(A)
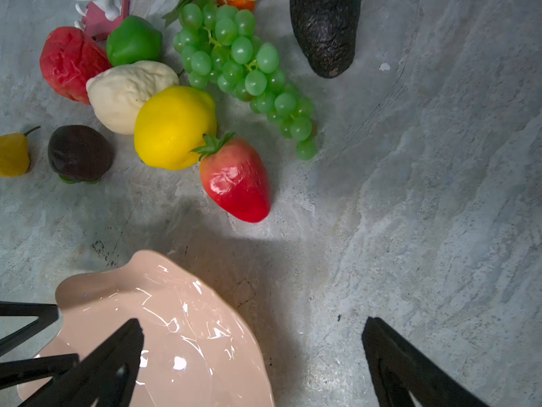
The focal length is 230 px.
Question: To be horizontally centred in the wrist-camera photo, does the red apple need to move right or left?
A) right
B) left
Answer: A

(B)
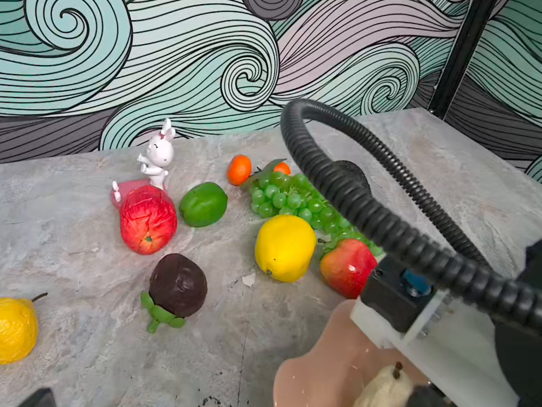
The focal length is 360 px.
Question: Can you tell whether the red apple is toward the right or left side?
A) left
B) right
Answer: A

